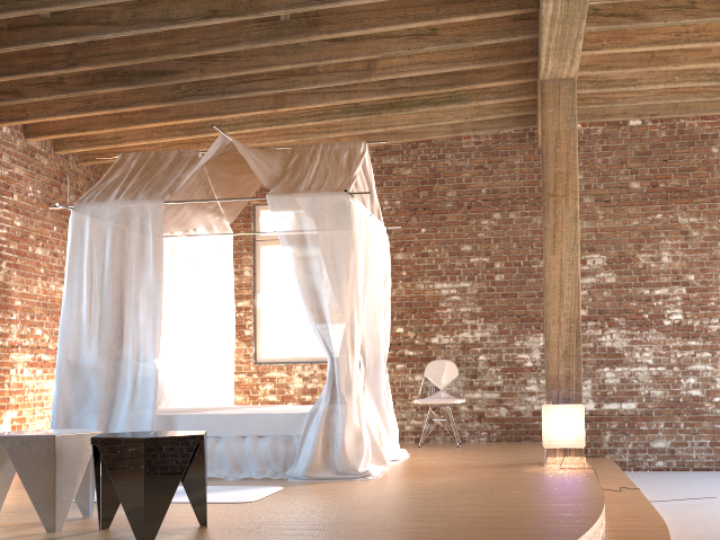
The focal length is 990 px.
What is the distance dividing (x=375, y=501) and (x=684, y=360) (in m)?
5.49

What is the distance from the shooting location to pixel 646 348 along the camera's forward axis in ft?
33.9

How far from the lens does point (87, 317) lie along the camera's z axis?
7.59 metres

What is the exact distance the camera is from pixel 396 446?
8.48 metres

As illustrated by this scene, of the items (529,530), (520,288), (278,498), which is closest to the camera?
(529,530)

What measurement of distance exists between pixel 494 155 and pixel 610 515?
540 centimetres

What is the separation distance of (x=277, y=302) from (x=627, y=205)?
3930mm

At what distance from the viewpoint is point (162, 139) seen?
10.2 metres

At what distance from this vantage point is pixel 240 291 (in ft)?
36.6

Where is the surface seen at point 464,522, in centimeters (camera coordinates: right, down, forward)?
(54, 129, 498)

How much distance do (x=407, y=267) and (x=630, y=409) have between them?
2810 mm

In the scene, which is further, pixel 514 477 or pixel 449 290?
pixel 449 290

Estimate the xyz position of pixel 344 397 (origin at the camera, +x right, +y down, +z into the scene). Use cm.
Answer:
(-11, 94, 727)

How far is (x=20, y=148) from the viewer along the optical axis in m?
9.70

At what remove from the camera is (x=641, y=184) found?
34.5ft

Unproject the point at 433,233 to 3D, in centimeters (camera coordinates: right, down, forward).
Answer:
(80, -39, 1085)

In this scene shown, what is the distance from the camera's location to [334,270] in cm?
740

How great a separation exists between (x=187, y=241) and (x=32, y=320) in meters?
1.76

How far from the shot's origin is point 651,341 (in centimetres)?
1034

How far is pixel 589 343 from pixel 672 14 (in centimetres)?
387

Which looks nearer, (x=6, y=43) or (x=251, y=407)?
(x=6, y=43)

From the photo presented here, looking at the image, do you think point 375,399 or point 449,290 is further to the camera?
point 449,290

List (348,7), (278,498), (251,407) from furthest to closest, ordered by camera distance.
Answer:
(251,407) > (348,7) > (278,498)
